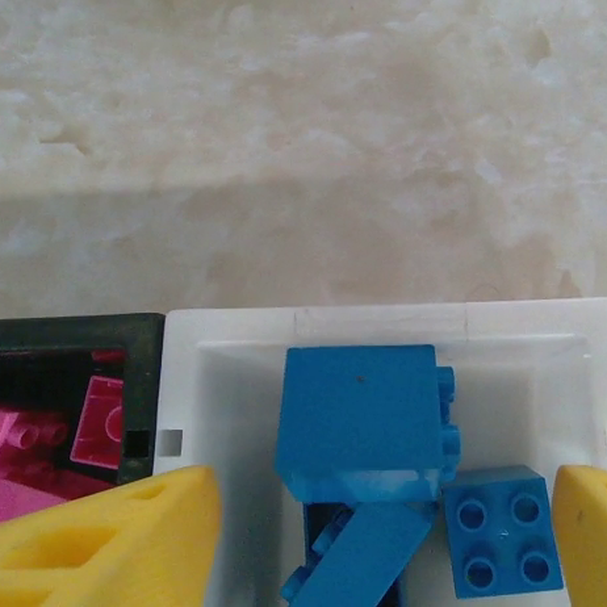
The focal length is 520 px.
To crop this photo so the blue lego at (365, 435) is cut out but the pink brick at (97, 442) stays in, which side should be trimmed: right or left? Right.
To widen the gap between the pink brick at (97, 442) and the blue lego at (365, 435) by moving only the blue lego at (365, 435), should it be shoved right or left in the image? Right.
